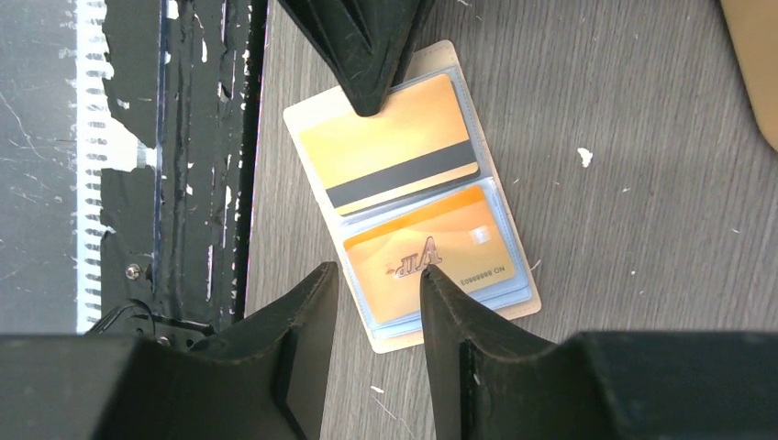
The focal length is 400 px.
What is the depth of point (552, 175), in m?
0.214
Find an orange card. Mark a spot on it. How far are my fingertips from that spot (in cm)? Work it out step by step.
Where the fingertips would meet: pixel (376, 273), depth ≈ 14.9 cm
Orange card: pixel (444, 236), depth ≈ 22.0 cm
Forward = object depth − fingertip depth = 22.0 − 14.9 = 7.1 cm
Right of the fingertips ≈ 3.6 cm
Down from the fingertips ≈ -1.2 cm
Straight-line distance = √(forward² + right² + down²) = √(7.1² + 3.6² + (-1.2)²) = 8.1 cm
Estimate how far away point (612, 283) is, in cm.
21.4
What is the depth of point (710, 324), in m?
0.207
